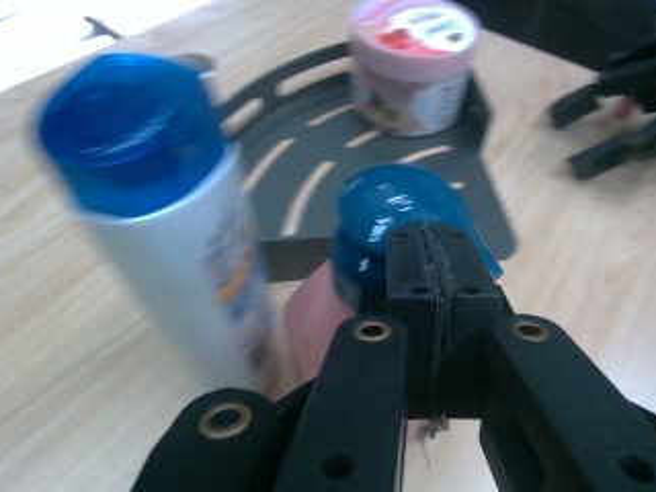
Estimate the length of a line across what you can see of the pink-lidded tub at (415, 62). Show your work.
Actual size ≈ 8.6 cm
Edges: (353, 68), (470, 68)
Apparent size = 470 - 353 = 117 px
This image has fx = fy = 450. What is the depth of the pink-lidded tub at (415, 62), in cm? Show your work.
Depth = focal length · actual size / apparent size = 450 · 8.6 / 117 = 33.1 cm
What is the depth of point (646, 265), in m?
0.298
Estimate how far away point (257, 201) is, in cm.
30.6
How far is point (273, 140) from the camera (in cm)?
34.6
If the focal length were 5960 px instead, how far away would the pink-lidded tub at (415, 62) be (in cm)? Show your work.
Depth = focal length · actual size / apparent size = 5960 · 8.6 / 117 = 438.1 cm
